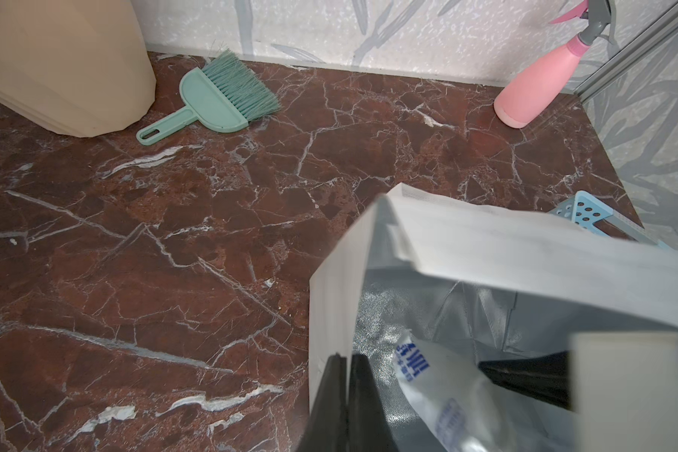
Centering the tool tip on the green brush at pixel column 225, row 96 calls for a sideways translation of 19 cm left.
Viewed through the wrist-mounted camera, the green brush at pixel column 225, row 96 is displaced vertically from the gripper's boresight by 8 cm up.
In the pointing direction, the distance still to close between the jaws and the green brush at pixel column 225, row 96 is 37 cm.
